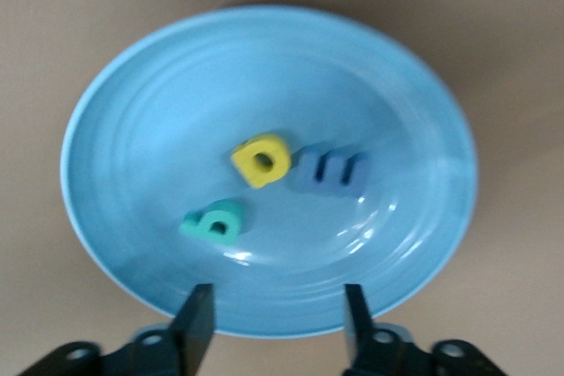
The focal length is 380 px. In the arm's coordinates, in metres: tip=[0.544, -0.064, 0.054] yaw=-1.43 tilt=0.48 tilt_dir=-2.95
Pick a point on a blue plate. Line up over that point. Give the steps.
Blue plate: at (309, 76)
Where the gripper would land: (280, 220)
Gap right in the image ~ 0.016 m
Gap up in the image ~ 0.083 m
Image right, in the arm's axes = (cos(yaw), sin(yaw)) = (cos(-1.43), sin(-1.43)) = (0.140, -0.990)
Image up, in the arm's axes = (-sin(yaw), cos(yaw)) = (0.990, 0.140)
Move = gap right * image right + gap up * image up = 0.016 * (0.140, -0.990) + 0.083 * (0.990, 0.140) = (0.084, -0.004) m
New position = tip + move = (0.544, -0.064) + (0.084, -0.004) = (0.628, -0.068) m
Distance to move = sqrt(0.084**2 + (-0.004)**2) = 0.084 m
Lined up to begin with (within 0.02 m)? 0.084 >= 0.02, so no
